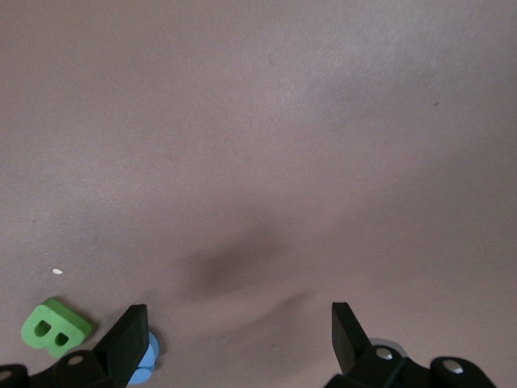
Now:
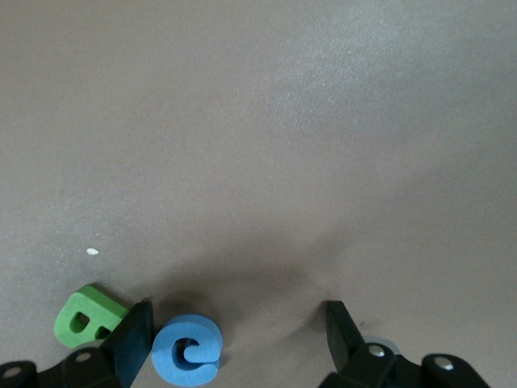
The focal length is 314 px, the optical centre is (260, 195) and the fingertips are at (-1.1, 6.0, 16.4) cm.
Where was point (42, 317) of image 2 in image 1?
[11, 320]
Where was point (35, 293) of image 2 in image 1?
[7, 301]
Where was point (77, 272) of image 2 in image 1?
[42, 288]
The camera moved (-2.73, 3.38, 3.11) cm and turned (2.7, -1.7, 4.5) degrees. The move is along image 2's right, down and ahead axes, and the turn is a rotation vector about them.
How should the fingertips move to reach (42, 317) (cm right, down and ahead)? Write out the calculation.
Match in image 1: (11, 320)
Lens distortion: small
Without the rotation = (11, 320) rotated by (-2.7, 1.7, -4.5) degrees = (32, 353)
Shift in y = 353 - 317 = 36 px
Pixels from centre = 353 - 195 = 158 px
Depth = (focal length * move down - pixels from centre * move ahead) / shift = (314 * 3.38 - 158 * 3.11) / 36 = (1061.32 - 491.38) / 36 = 569.94 / 36 = 15.8 cm
Right of the camera = (x - centre x) * depth / focal length = (42 - 260) * 15.8 / 314 = -11.0 cm
Down from the camera = (y - centre y) * depth / focal length = (317 - 195) * 15.8 / 314 = 6.1 cm
From the fingertips = (right, down, depth) - fingertips = (-11.0, 6.1, 15.8) - (-1.1, 6.0, 16.4) = (-9.9, 0.1, -0.6) cm
Is that point where the fingertips would close? no
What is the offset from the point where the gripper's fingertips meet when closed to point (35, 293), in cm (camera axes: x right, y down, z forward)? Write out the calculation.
Match in image 1: (7, 301)
Lens distortion: small
Without the rotation = (7, 301) rotated by (-2.7, 1.7, -4.5) degrees = (27, 334)
Shift in y = 334 - 293 = 41 px
Pixels from centre = 334 - 195 = 139 px
Depth = (focal length * move down - pixels from centre * move ahead) / shift = (314 * 3.38 - 139 * 3.11) / 41 = (1061.32 - 432.29) / 41 = 629.03 / 41 = 15.3 cm
Right of the camera = (x - centre x) * depth / focal length = (35 - 260) * 15.3 / 314 = -11.0 cm
Down from the camera = (y - centre y) * depth / focal length = (293 - 195) * 15.3 / 314 = 4.8 cm
From the fingertips = (right, down, depth) - fingertips = (-11.0, 4.8, 15.3) - (-1.1, 6.0, 16.4) = (-9.9, -1.2, -1.1) cm
Is that point where the fingertips would close? no
